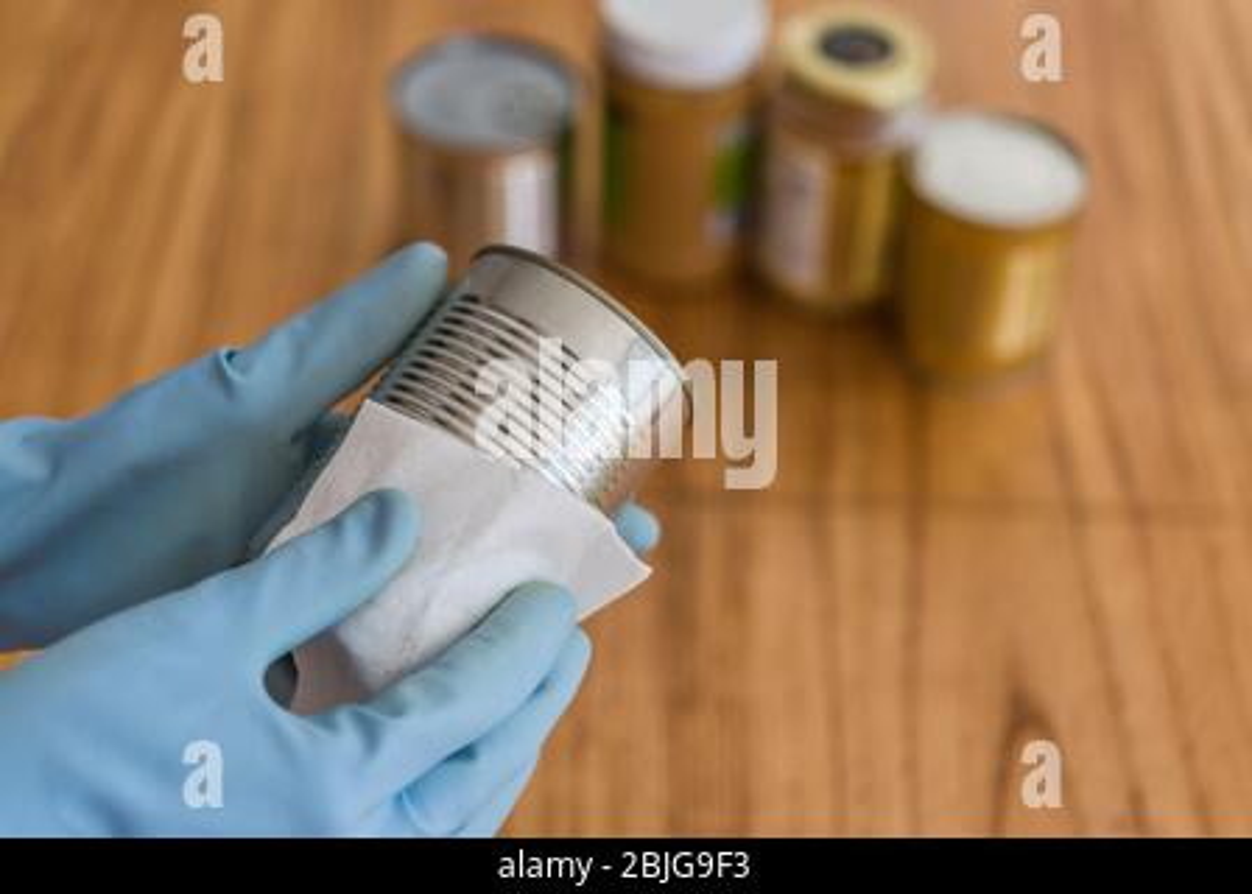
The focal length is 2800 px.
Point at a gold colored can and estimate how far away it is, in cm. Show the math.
Pixel: (987, 244)
Endpoints: (962, 381), (1007, 115)
Apparent size = sqrt((1007 - 962)^2 + (381 - 115)^2) = 270 px
Actual size: about 10.6 cm
Depth = focal length * actual size / apparent size = 2800 * 10.6 / 270 = 109.9 cm
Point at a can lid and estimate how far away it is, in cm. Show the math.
Pixel: (484, 93)
Endpoints: (392, 90), (574, 96)
Apparent size = sqrt((574 - 392)^2 + (96 - 90)^2) = 182 px
Actual size: about 7.4 cm
Depth = focal length * actual size / apparent size = 2800 * 7.4 / 182 = 113.8 cm
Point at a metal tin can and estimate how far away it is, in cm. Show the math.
Pixel: (549, 372)
Endpoints: (423, 322), (674, 434)
Apparent size = sqrt((674 - 423)^2 + (434 - 322)^2) = 275 px
Actual size: about 8.2 cm
Depth = focal length * actual size / apparent size = 2800 * 8.2 / 275 = 83.5 cm
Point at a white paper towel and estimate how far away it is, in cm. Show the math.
Pixel: (451, 554)
Endpoints: (297, 652), (582, 501)
Apparent size = sqrt((582 - 297)^2 + (652 - 501)^2) = 323 px
Actual size: about 9.7 cm
Depth = focal length * actual size / apparent size = 2800 * 9.7 / 323 = 84.1 cm
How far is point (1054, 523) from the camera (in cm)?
108.2
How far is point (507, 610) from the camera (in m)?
0.85
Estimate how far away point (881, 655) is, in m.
1.03
